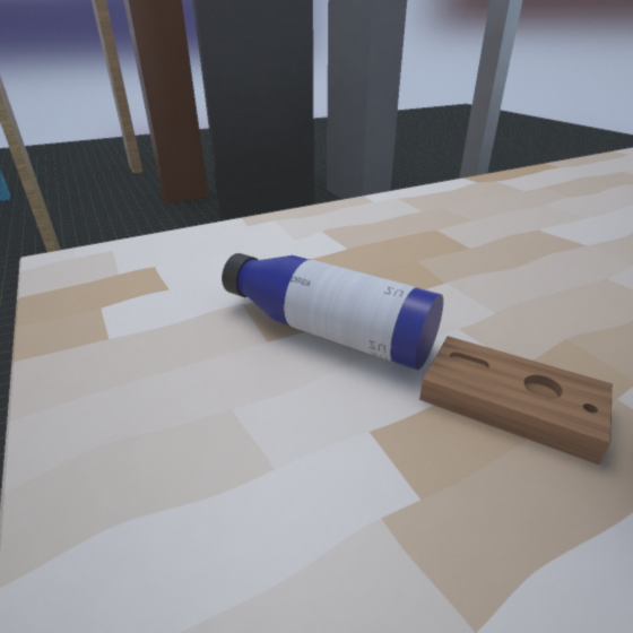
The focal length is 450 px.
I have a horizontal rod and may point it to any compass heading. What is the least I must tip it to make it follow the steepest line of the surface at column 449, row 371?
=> Approximately 0°.
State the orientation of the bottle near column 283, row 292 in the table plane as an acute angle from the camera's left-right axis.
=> Approximately 31°.
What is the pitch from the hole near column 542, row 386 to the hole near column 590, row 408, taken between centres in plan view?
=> Approximately 2 centimetres.
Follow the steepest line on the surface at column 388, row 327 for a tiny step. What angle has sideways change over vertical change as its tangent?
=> Approximately 25°.
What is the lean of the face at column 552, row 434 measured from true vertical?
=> Approximately 0°.
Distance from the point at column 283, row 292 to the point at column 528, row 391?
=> Approximately 15 centimetres.
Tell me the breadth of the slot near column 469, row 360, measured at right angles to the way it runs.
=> Approximately 1 centimetre.
